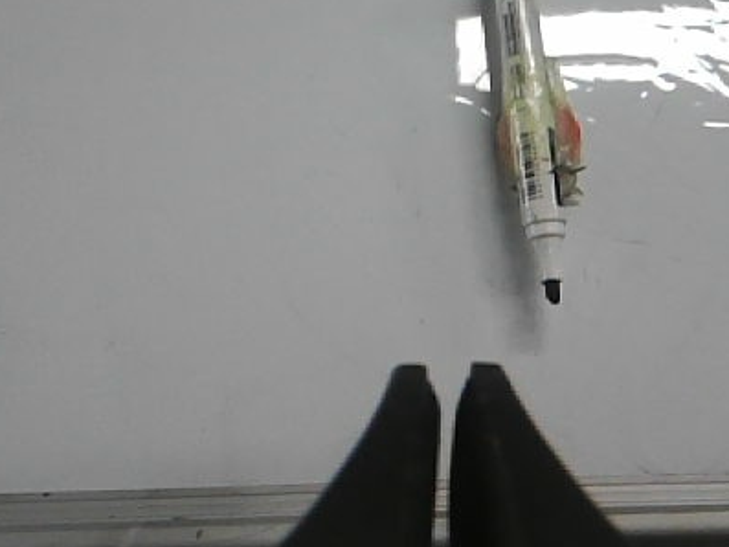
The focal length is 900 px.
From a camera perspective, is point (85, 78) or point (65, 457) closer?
point (65, 457)

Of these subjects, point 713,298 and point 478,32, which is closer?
point 713,298

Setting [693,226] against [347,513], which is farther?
[693,226]

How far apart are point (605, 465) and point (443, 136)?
0.126 metres

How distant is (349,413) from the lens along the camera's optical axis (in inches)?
12.06

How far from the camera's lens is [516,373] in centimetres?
30.6

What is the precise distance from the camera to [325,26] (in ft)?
1.121

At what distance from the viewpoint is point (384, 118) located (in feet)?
1.087

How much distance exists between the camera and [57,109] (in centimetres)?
33.8

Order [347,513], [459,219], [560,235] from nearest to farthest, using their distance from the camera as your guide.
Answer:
[347,513], [560,235], [459,219]

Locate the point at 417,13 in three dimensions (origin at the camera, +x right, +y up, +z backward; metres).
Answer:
(0.020, 0.100, -0.341)

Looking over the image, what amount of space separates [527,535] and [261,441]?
23.5 centimetres

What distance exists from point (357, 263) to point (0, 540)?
136 millimetres

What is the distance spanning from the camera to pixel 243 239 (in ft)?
1.057

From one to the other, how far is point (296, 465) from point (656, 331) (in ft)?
0.419

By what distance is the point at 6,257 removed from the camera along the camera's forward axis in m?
0.325

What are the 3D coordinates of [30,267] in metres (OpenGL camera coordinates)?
(-0.113, 0.003, -0.323)

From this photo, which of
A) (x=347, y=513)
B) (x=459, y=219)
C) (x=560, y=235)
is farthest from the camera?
(x=459, y=219)

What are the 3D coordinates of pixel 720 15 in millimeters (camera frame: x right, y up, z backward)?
(138, 100, -334)

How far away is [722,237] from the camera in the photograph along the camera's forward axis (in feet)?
1.027

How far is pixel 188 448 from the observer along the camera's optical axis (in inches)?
12.06

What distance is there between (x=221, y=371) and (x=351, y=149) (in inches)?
3.52

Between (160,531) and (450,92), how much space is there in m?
0.176
